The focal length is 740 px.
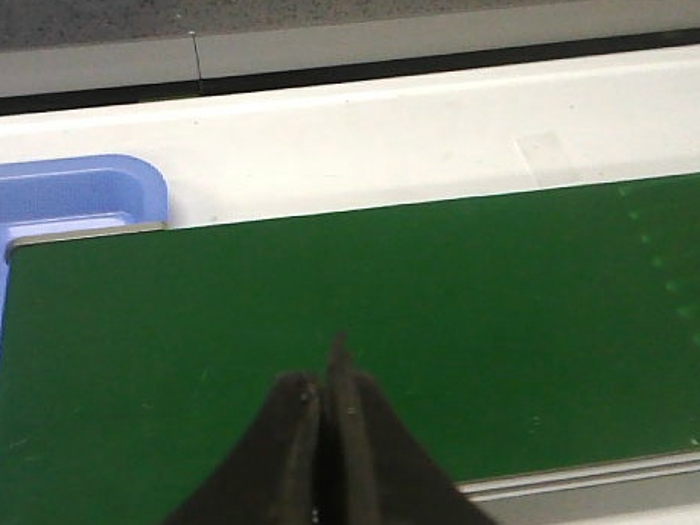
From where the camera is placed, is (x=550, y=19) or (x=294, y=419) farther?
(x=550, y=19)

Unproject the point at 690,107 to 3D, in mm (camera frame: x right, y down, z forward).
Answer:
(234, -107, 525)

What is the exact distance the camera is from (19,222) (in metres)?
0.455

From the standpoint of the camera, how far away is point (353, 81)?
0.550m

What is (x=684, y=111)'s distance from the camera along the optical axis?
1.711ft

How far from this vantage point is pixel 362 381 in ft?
0.371

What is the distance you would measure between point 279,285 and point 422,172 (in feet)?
0.553

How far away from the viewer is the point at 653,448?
1.030 feet

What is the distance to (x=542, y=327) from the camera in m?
0.347

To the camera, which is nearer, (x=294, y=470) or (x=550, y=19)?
(x=294, y=470)

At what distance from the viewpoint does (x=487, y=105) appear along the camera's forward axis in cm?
52.4

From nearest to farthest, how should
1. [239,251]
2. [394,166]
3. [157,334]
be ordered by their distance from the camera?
1. [157,334]
2. [239,251]
3. [394,166]

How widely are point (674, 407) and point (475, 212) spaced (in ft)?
0.425

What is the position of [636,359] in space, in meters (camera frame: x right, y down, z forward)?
(0.127, 0.043, 0.338)

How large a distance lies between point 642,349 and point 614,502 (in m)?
0.083

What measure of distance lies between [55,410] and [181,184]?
19.9 cm

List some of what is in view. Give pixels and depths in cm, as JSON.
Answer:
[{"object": "belt", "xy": [370, 332], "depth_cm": 34.3}]

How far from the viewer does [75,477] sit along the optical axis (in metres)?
0.299
